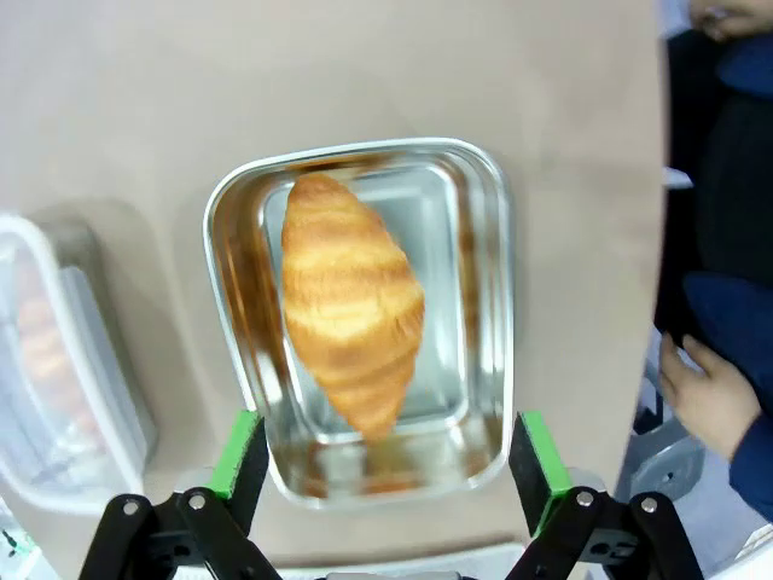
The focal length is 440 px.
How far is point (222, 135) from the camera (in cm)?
20.6
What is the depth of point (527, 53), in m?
0.199
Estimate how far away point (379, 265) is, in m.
0.195
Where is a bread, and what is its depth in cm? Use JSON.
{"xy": [352, 301], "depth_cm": 19.1}
